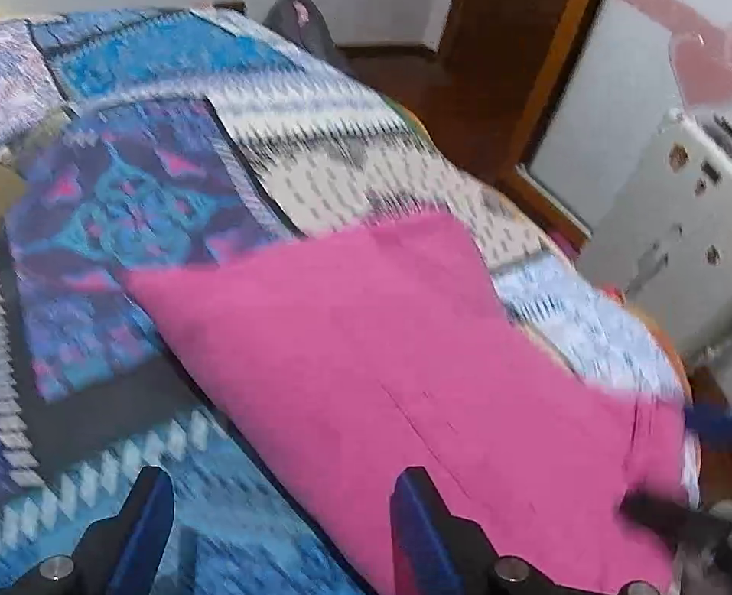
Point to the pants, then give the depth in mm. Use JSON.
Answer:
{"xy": [403, 385], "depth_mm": 165}

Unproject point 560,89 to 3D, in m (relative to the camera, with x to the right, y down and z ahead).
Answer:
(0.590, -0.618, 1.212)

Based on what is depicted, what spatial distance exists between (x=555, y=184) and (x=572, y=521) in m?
1.416

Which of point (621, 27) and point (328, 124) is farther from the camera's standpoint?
point (621, 27)

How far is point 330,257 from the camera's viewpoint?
0.674 ft

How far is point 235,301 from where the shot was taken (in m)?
0.176

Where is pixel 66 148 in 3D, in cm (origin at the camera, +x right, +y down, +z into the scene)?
(-22.1, -12.3, 29.4)

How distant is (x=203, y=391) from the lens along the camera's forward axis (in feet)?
0.612

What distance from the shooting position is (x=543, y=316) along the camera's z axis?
35.4 centimetres

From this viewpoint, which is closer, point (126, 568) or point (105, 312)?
point (126, 568)

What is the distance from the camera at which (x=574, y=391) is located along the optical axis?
18.6cm

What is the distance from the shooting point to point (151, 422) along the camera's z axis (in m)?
0.170

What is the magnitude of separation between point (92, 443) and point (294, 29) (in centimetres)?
166.4

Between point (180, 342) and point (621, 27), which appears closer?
point (180, 342)

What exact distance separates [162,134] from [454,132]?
5.155 feet

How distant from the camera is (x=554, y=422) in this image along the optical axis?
0.170 metres

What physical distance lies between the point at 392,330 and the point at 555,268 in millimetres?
286

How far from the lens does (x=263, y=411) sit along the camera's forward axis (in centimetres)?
15.5
